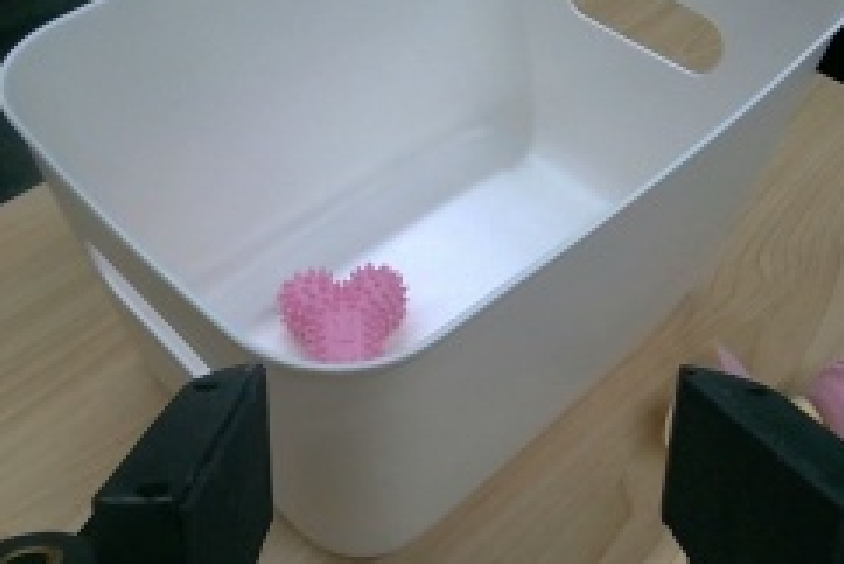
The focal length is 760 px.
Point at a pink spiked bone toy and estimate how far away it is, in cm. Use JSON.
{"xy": [341, 317], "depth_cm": 32.5}
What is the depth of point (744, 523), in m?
0.084
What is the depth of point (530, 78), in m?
0.399
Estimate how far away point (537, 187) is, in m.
0.410
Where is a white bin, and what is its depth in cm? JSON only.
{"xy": [288, 113], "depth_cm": 34.2}
